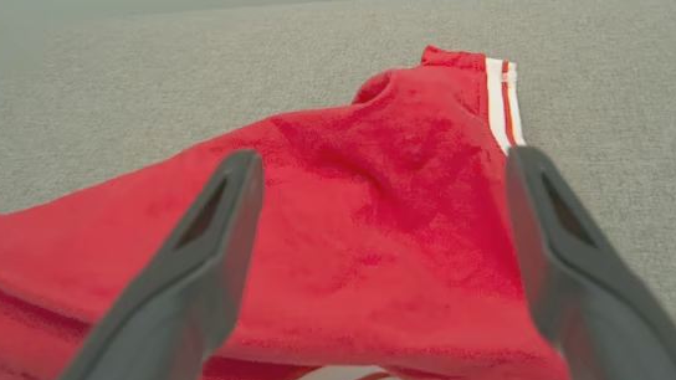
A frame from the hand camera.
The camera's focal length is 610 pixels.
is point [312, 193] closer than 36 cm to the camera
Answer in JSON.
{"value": true}
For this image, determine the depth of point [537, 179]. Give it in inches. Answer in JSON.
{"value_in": 3.8}
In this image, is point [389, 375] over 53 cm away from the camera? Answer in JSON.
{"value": false}
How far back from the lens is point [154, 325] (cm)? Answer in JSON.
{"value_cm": 7.6}
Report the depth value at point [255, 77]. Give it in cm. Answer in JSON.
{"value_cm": 41.9}
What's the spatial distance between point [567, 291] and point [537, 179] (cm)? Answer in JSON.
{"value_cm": 2.1}
